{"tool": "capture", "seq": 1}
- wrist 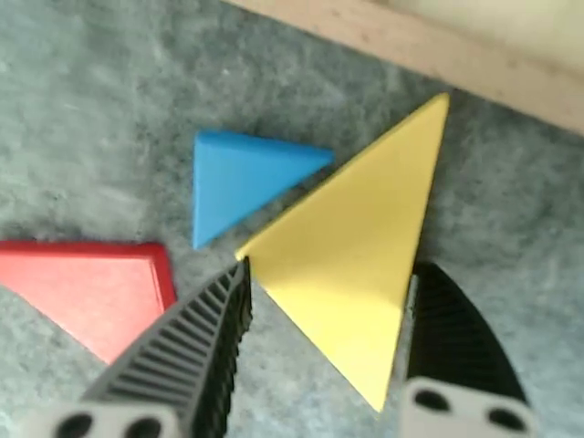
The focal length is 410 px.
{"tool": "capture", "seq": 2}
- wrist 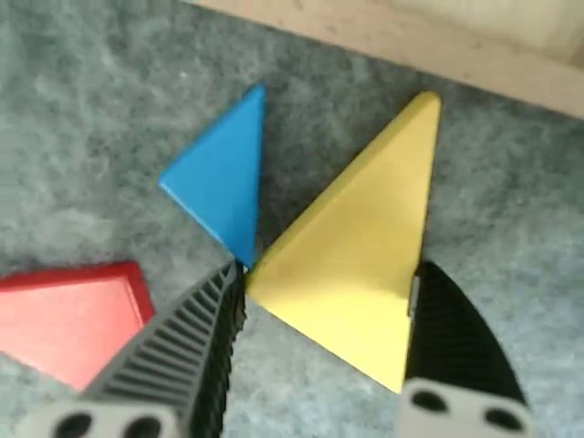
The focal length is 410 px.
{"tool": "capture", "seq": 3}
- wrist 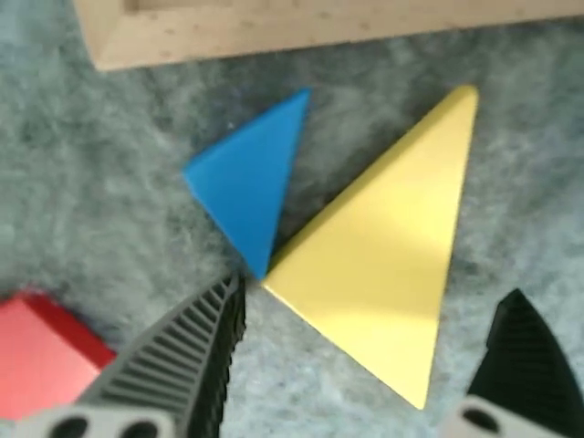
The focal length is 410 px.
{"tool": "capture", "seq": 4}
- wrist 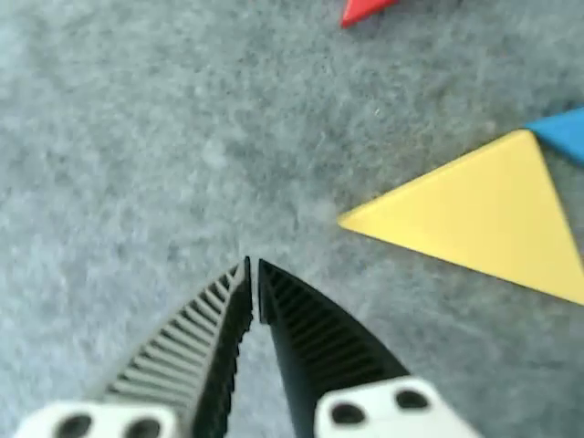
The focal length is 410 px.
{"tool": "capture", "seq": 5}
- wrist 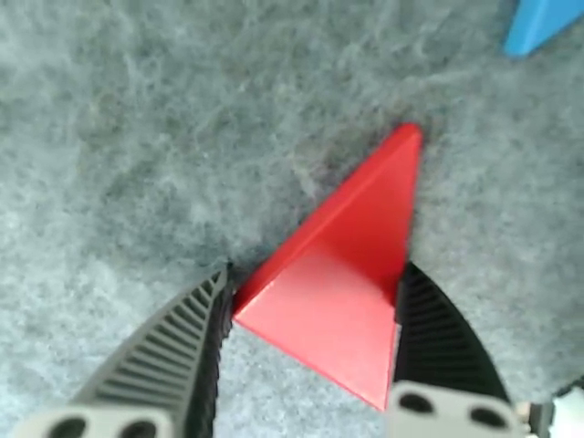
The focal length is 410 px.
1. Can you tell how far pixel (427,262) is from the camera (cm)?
roughly 11.5 cm
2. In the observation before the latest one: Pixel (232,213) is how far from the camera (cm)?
roughly 14.2 cm
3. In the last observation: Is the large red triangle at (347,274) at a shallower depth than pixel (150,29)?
no
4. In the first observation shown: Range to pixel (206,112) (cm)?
roughly 10.6 cm
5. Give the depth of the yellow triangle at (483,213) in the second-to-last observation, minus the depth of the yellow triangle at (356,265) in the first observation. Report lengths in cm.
2.5 cm
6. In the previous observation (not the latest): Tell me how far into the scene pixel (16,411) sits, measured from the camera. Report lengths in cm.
roughly 17.0 cm
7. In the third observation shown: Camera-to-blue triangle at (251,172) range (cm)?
roughly 9.3 cm
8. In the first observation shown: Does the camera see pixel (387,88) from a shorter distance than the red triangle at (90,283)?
yes
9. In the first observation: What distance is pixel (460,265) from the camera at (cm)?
roughly 11.2 cm
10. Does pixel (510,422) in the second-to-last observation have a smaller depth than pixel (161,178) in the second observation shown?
no
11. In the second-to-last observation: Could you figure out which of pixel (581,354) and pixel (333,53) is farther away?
pixel (581,354)
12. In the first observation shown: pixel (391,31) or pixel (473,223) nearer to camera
pixel (391,31)
